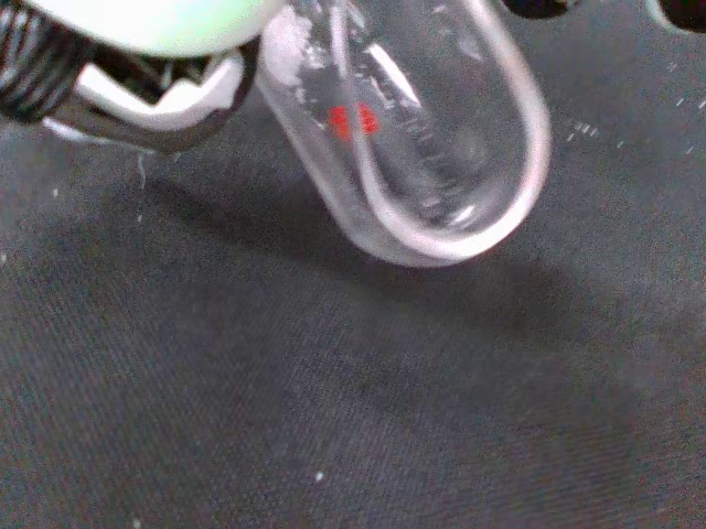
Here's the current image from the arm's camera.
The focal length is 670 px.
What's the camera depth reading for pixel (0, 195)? Depth: 0.137 m.
